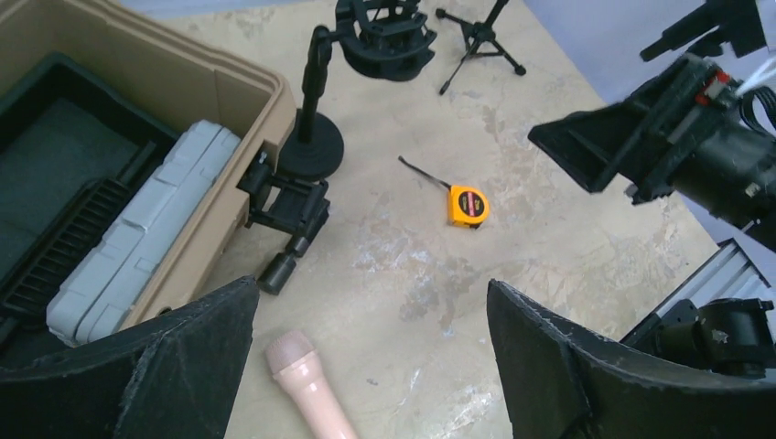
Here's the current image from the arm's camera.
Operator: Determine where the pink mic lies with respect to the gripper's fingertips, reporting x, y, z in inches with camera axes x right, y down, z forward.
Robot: -3.0, 5.1, 8.9
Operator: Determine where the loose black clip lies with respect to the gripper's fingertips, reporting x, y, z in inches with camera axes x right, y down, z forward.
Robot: -4.5, 1.0, 10.8
